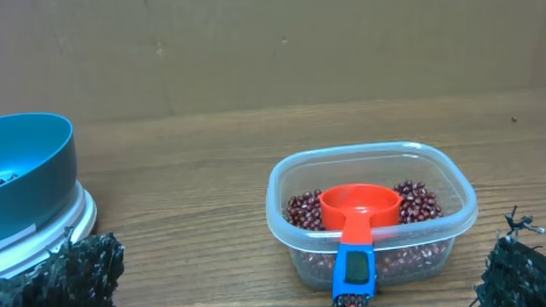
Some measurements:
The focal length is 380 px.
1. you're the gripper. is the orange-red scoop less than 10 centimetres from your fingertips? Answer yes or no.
no
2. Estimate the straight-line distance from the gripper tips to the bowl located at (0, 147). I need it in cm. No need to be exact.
about 44 centimetres
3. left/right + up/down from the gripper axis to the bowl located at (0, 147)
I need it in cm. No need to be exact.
left 33 centimetres and down 12 centimetres
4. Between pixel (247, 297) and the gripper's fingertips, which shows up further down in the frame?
pixel (247, 297)
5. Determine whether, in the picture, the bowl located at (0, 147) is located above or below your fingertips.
above
